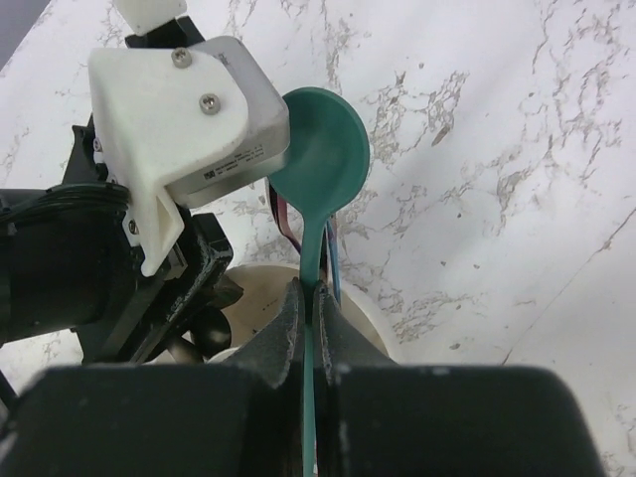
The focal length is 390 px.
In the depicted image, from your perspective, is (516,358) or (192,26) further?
(516,358)

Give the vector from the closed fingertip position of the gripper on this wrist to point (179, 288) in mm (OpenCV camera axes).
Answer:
(-55, 0, 12)

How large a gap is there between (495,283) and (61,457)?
0.938 feet

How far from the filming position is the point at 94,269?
14.4 centimetres

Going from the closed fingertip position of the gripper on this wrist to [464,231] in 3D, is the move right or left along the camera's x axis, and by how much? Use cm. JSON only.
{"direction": "right", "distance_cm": 11.1}

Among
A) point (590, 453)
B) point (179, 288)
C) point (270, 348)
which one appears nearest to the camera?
point (590, 453)

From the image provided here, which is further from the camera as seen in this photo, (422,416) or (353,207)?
(353,207)

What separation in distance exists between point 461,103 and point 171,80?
9.87 inches

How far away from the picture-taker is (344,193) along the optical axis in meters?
0.139

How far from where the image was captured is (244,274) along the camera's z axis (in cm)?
24.1

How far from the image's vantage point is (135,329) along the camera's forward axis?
0.175 m

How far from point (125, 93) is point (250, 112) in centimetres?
3.4

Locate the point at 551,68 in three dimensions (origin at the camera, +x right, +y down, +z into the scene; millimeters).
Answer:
(173, -126, 283)

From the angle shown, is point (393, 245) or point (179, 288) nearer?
point (179, 288)

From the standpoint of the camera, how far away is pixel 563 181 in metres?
0.271

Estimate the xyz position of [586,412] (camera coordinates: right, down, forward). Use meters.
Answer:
(0.176, 0.113, 0.250)

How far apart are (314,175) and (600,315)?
0.232 m

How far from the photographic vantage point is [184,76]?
108 millimetres

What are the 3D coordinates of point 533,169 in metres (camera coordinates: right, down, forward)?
(0.156, -0.050, 0.278)

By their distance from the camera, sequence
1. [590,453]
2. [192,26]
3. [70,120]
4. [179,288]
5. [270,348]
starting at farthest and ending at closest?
[70,120]
[179,288]
[192,26]
[270,348]
[590,453]

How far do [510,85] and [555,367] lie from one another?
204mm

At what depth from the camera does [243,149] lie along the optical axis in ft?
0.377

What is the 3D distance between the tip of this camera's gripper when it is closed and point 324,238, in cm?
2.2

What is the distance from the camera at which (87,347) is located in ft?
0.561

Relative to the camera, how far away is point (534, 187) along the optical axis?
276mm

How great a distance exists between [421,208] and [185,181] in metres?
0.218

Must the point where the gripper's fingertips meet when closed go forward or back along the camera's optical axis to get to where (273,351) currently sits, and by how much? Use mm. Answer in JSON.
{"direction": "back", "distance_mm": 64}
